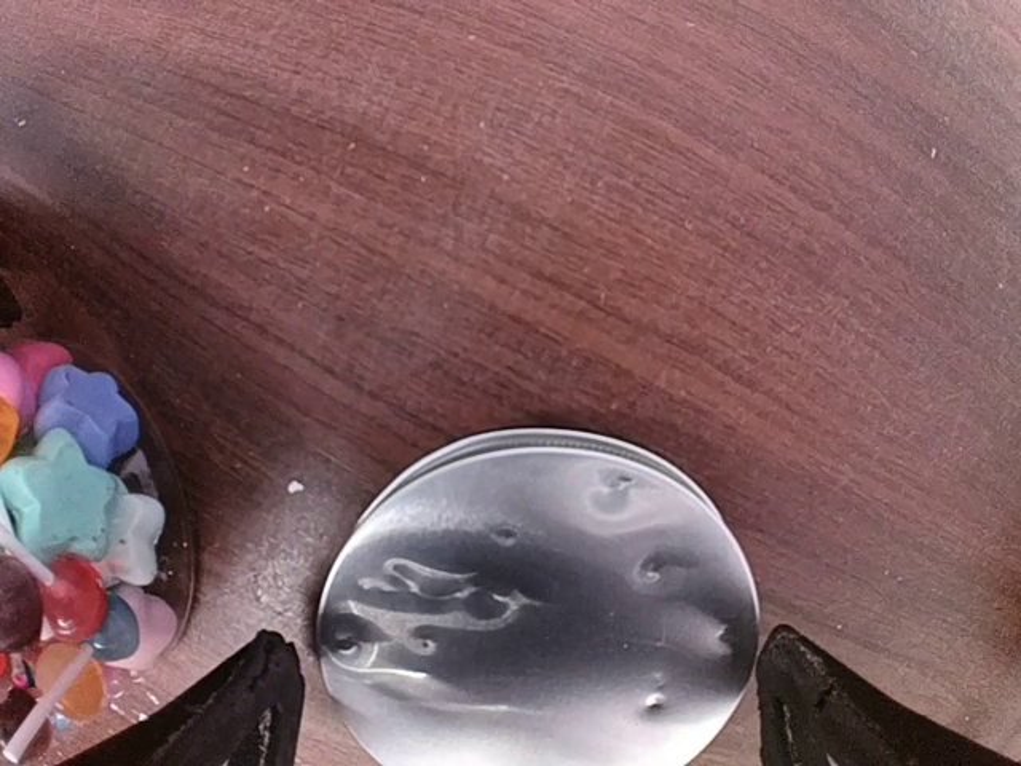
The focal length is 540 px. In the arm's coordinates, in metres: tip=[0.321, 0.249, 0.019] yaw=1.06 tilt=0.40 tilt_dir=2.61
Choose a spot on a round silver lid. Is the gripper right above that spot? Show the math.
Round silver lid: pixel (536, 605)
Going straight down, the gripper lands at: (526, 669)
Offset right in the image ≈ 0.002 m
Offset up in the image ≈ 0.016 m
Image right, in the arm's axes = (cos(yaw), sin(yaw)) = (cos(1.06), sin(1.06)) = (0.489, 0.872)
Image up, in the arm's axes = (-sin(yaw), cos(yaw)) = (-0.872, 0.489)
Move = offset right × image right + offset up × image up = 0.002 × (0.489, 0.872) + 0.016 × (-0.872, 0.489) = (-0.013, 0.010) m
New position = tip + move = (0.321, 0.249) + (-0.013, 0.010) = (0.308, 0.259) m
Distance to move = √((-0.013)² + 0.010²) = 0.016 m
Lined up (within 0.02 m)? 0.016 < 0.02, so yes
